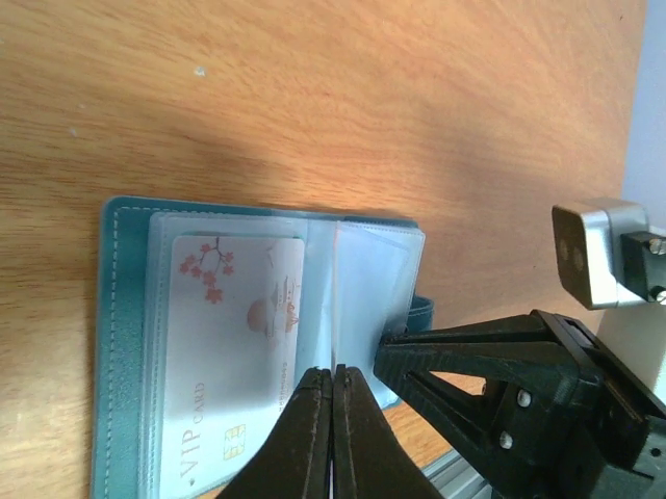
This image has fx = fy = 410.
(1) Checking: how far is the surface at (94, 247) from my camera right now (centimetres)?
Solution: 11.6 cm
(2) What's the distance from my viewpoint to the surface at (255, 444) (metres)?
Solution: 0.151 m
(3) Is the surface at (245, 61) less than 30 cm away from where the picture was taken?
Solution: yes
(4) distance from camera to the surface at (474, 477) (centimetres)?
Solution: 32.2 cm
